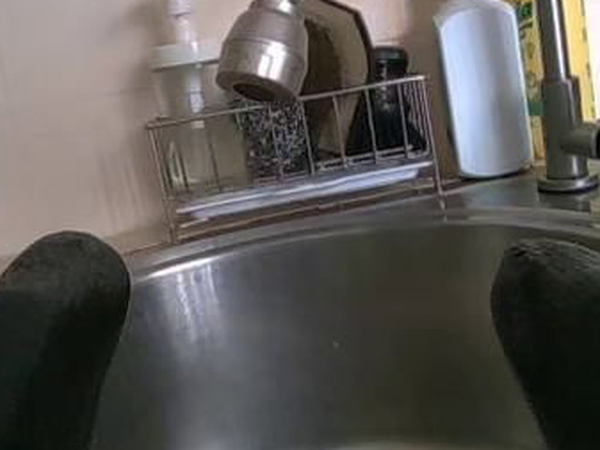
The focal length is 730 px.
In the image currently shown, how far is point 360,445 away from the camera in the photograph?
49.4 cm

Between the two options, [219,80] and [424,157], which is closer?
[219,80]

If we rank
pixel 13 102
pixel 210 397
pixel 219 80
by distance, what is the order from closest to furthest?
pixel 219 80 < pixel 210 397 < pixel 13 102

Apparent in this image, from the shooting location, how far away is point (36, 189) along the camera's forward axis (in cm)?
56.4

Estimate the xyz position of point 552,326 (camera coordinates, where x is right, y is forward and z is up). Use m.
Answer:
(0.030, 0.088, -0.012)

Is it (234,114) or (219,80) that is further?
(234,114)

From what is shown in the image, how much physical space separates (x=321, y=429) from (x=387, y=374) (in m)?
0.06

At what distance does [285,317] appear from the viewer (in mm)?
487

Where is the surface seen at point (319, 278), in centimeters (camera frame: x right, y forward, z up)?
(1.3, 48.6, -3.5)

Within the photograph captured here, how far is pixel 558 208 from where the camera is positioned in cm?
44.8

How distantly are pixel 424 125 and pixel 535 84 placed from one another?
8.1cm

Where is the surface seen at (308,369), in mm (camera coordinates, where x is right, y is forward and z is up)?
(6, 489, -96)

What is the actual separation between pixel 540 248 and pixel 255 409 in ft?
1.33

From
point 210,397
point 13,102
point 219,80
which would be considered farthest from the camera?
point 13,102

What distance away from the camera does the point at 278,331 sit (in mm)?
486

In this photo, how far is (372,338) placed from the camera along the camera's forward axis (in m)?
0.48

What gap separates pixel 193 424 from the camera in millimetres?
465

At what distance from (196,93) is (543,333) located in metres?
0.45

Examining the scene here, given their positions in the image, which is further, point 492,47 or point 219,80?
point 492,47

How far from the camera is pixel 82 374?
85 mm

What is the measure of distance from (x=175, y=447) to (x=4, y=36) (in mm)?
330

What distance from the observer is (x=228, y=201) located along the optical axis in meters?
0.50

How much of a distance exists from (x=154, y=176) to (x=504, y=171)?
0.870 ft
